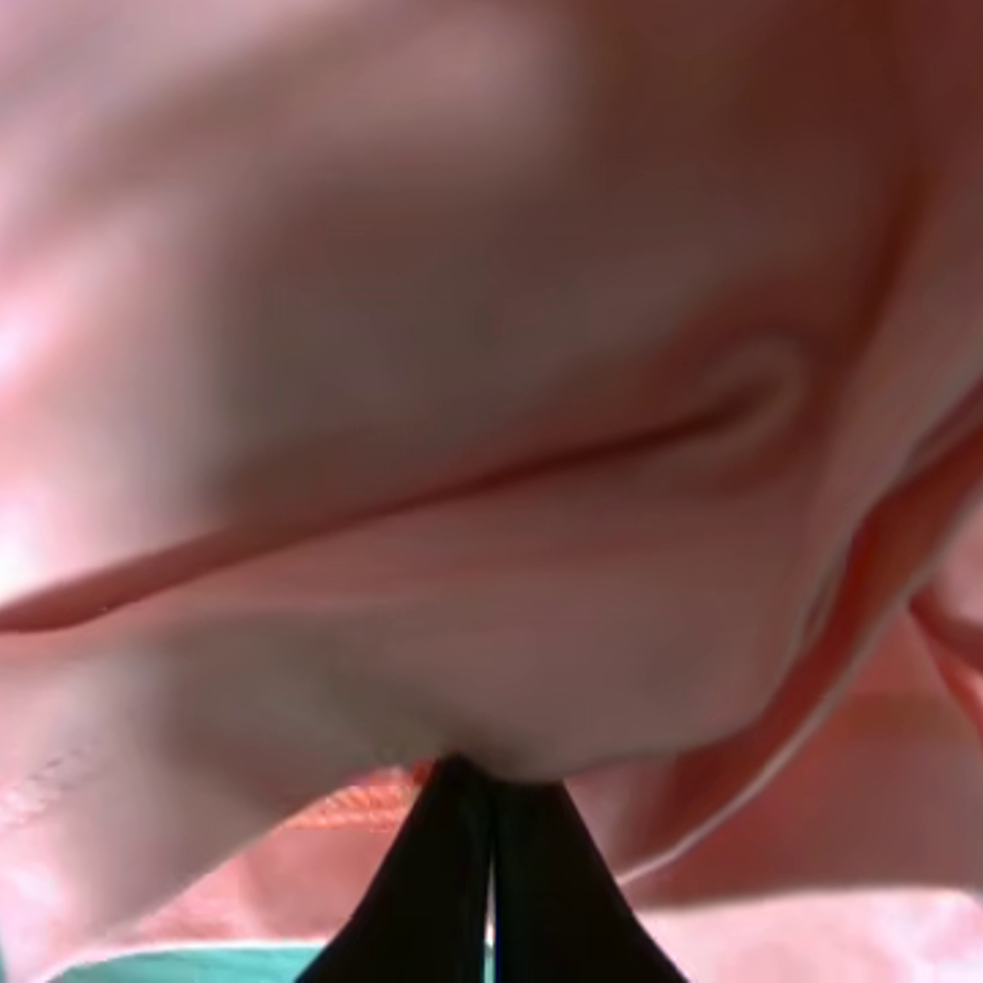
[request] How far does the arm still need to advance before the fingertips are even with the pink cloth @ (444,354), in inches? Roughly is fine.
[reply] 1 in
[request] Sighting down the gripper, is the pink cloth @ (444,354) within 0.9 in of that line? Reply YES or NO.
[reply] NO
